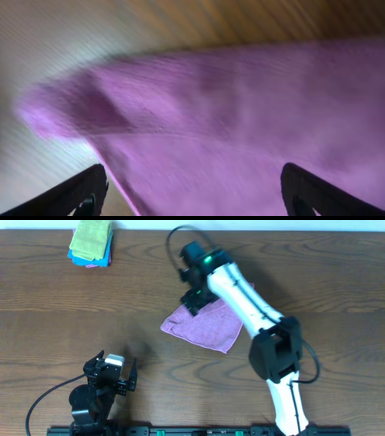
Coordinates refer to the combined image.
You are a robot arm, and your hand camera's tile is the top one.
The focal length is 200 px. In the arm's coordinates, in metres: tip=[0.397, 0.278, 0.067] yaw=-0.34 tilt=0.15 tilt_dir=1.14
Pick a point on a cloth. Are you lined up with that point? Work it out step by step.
Cloth: pixel (229, 121)
Going straight down, the gripper lands at: (190, 122)
Gap right in the image ≈ 0.034 m
Gap up in the image ≈ 0.001 m
Image right, in the arm's axes = (cos(yaw), sin(yaw)) = (cos(-0.34), sin(-0.34)) = (0.943, -0.333)
Image up, in the arm's axes = (-sin(yaw), cos(yaw)) = (0.333, 0.943)
Move = gap right · image right + gap up · image up = 0.034 · (0.943, -0.333) + 0.001 · (0.333, 0.943) = (0.032, -0.010) m
Target = tip + move = (0.397, 0.278) + (0.032, -0.010) = (0.429, 0.268) m
Length of the move = √(0.032² + (-0.010)²) = 0.034 m
Lined up (within 0.02 m)? 0.034 ≥ 0.02, so no
